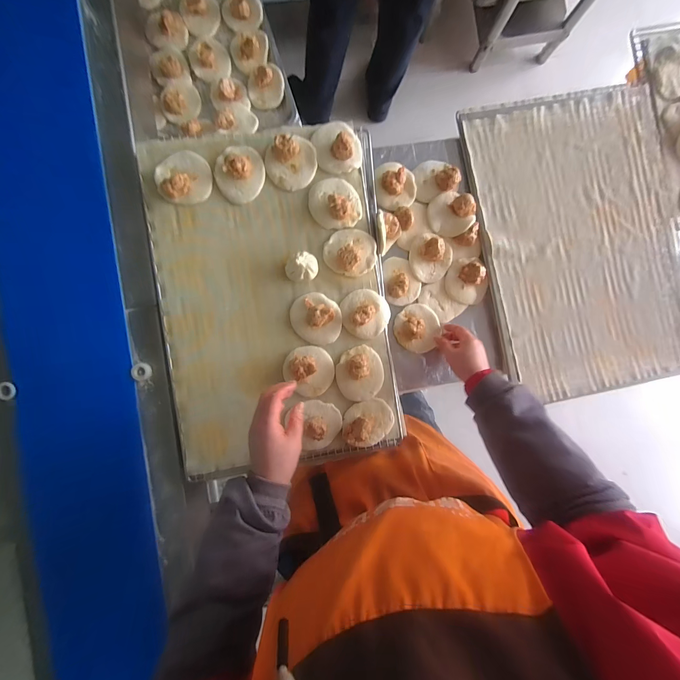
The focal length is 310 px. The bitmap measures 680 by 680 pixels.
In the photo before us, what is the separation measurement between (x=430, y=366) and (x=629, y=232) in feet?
1.650

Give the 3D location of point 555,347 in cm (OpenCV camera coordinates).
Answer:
(43.7, 1.5, 62.4)

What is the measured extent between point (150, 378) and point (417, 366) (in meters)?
0.504

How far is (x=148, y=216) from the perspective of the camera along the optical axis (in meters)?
0.544

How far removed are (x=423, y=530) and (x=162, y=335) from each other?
516 mm

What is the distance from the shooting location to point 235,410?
0.568m

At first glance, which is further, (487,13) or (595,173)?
(487,13)

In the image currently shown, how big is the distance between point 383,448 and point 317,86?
1260mm

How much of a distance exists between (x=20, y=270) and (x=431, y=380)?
79.1 centimetres

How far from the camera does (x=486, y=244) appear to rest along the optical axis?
0.615 meters

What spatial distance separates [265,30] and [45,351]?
85.3cm

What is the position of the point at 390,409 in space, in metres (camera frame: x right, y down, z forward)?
(0.095, 0.131, 0.580)

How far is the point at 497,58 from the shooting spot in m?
1.349

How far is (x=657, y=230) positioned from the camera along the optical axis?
0.639 meters

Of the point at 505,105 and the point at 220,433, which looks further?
the point at 505,105

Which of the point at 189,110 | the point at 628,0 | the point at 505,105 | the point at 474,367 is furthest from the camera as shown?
the point at 628,0

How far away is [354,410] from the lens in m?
0.565

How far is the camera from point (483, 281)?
0.622 metres

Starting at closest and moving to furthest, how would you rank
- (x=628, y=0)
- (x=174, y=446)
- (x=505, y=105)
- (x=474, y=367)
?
(x=474, y=367) < (x=174, y=446) < (x=505, y=105) < (x=628, y=0)

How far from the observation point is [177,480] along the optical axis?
0.553 meters

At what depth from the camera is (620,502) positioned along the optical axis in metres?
0.339

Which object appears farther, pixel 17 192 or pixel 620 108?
pixel 620 108

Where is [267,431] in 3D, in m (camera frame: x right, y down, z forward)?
(-0.098, 0.124, 0.417)
